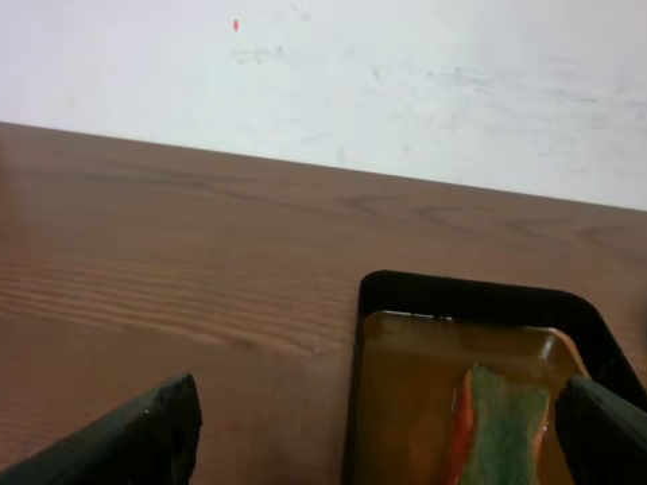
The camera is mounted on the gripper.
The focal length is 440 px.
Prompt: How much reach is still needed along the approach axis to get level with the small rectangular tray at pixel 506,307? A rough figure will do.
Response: About 22 cm

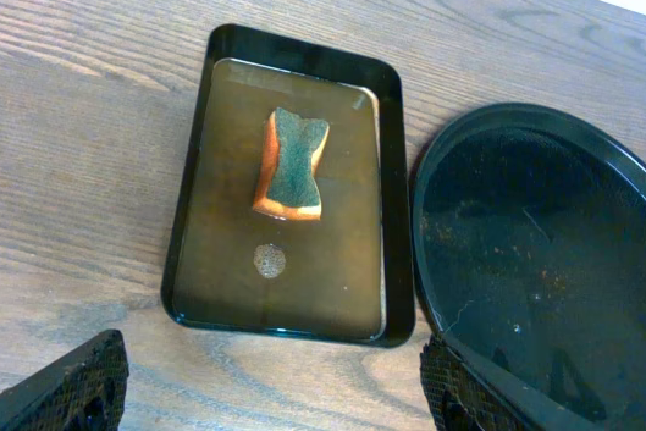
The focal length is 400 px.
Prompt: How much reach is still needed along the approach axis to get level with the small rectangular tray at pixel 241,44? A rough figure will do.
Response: About 33 cm

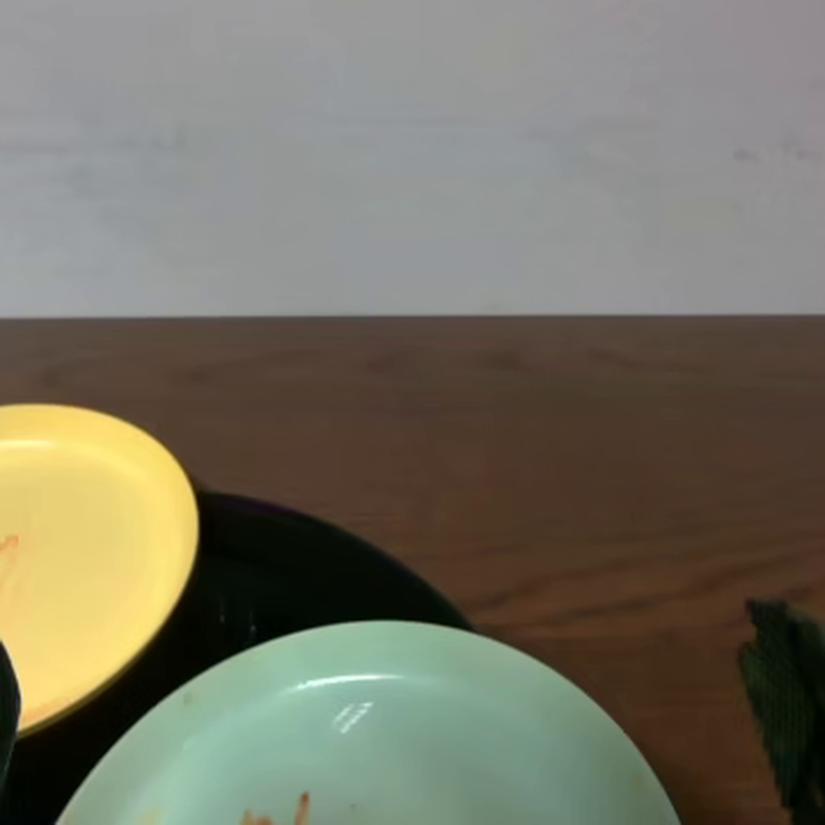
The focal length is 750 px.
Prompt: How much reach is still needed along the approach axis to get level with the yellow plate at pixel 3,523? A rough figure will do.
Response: About 22 cm

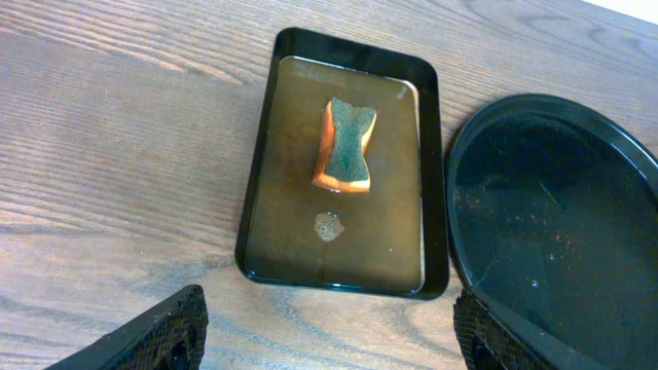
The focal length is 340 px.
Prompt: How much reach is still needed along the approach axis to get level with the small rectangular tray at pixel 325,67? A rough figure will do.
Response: About 34 cm

